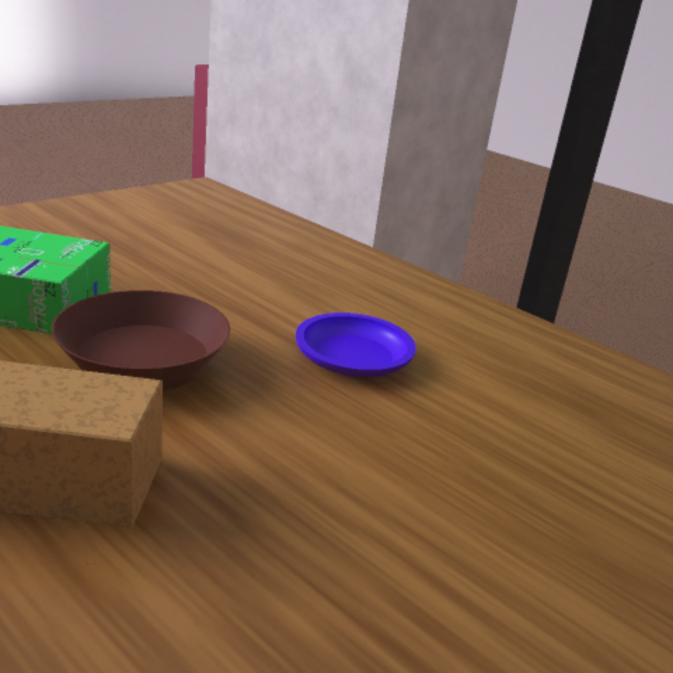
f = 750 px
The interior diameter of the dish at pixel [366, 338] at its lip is 2.4 in.
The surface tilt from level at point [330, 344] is 1°.
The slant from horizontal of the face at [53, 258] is 0°.
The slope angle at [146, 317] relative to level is 55°.
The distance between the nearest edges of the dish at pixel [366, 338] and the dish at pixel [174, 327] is 1.6 in.
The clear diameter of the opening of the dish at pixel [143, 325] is 3.5 in.
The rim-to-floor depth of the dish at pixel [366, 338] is 0.4 in.
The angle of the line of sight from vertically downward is 63°.
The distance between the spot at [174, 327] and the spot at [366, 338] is 4.5 in.
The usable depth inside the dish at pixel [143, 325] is 0.7 in.
